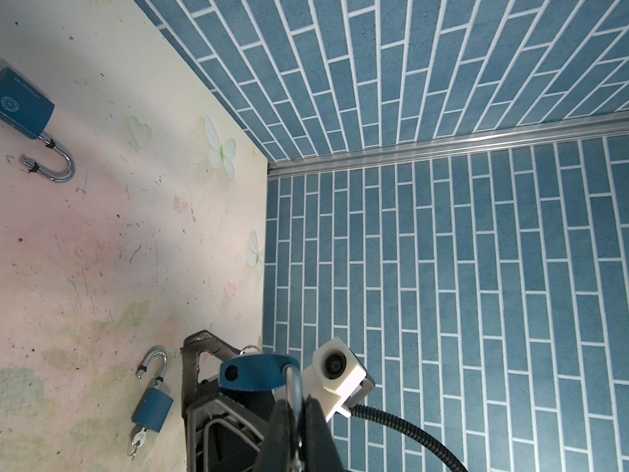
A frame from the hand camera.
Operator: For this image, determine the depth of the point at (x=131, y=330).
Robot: 0.30 meters
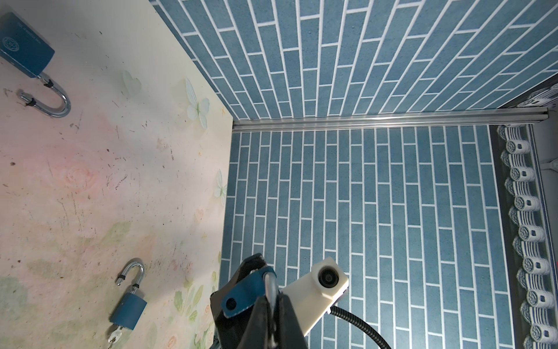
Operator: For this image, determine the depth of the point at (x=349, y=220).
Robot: 0.65 meters
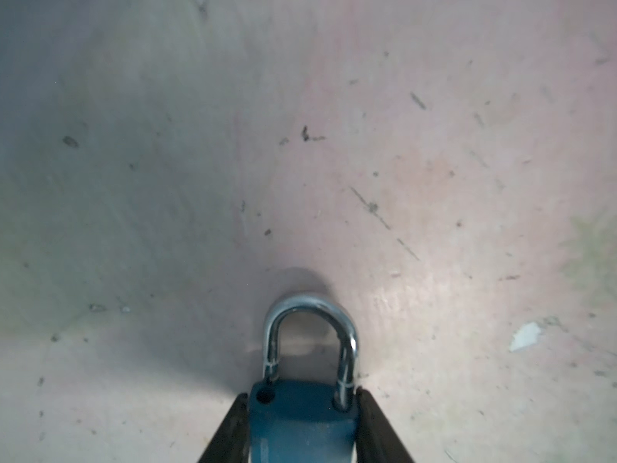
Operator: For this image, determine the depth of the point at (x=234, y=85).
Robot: 0.07 meters
